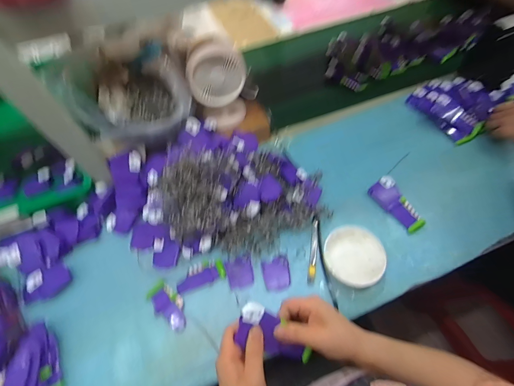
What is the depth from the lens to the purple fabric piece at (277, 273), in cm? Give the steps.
Opposite edges: (277, 255), (277, 291)
True size parallel to the image plane ≈ 6.7 cm
Apparent size = 291 - 255 = 36 px
Focal length ≈ 260 px
Depth = focal length × true size / apparent size = 260 × 6.7 / 36 = 48.4 cm
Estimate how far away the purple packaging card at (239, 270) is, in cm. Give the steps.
Opposite edges: (236, 257), (243, 288)
True size parallel to the image plane ≈ 5.9 cm
Apparent size = √((243 - 236)² + (288 - 257)²) = 32 px
Depth = focal length × true size / apparent size = 260 × 5.9 / 32 = 47.9 cm
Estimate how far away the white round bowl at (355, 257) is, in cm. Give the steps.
Opposite edges: (355, 225), (355, 288)
True size parallel to the image plane ≈ 11.6 cm
Apparent size = 288 - 225 = 63 px
Depth = focal length × true size / apparent size = 260 × 11.6 / 63 = 47.9 cm
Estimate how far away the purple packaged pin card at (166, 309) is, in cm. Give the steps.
Opposite edges: (148, 291), (186, 325)
True size parallel to the image plane ≈ 9.0 cm
Apparent size = √((186 - 148)² + (325 - 291)²) = 51 px
Depth = focal length × true size / apparent size = 260 × 9.0 / 51 = 45.9 cm
